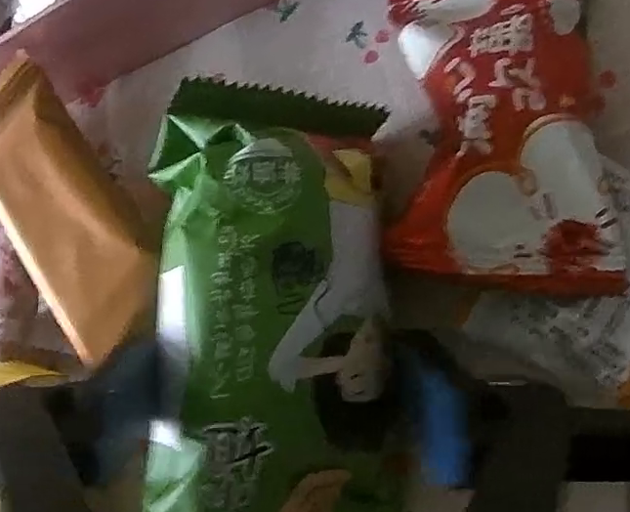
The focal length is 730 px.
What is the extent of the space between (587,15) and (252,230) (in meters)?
0.098

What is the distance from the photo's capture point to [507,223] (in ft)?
0.467

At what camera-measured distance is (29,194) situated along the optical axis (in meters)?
0.192

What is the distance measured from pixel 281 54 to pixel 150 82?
48mm

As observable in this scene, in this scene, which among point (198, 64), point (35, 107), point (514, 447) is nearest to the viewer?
point (514, 447)

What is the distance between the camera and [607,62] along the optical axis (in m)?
0.155

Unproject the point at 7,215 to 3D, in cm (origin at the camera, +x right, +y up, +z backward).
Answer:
(-8.8, 1.0, -19.6)

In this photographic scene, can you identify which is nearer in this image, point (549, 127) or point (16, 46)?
point (549, 127)

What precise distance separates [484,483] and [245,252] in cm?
6.4

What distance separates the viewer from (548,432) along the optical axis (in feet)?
0.270

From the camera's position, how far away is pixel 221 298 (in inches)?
4.84

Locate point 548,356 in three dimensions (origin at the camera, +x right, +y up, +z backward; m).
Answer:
(0.048, -0.021, -0.145)

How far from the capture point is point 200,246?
0.126 metres

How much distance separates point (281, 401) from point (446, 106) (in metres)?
0.072

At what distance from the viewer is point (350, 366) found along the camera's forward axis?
12.5cm

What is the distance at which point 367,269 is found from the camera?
0.132 meters

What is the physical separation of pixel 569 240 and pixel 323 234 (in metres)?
0.050

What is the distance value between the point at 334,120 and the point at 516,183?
4.2 centimetres

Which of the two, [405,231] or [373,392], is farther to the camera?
[405,231]

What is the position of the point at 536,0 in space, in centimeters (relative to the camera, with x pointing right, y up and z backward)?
(5.2, 5.8, -15.7)

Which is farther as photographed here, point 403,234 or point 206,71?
point 206,71

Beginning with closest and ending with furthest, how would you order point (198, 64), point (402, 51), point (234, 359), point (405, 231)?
point (234, 359) → point (405, 231) → point (402, 51) → point (198, 64)

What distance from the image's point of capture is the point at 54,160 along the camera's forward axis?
191 mm
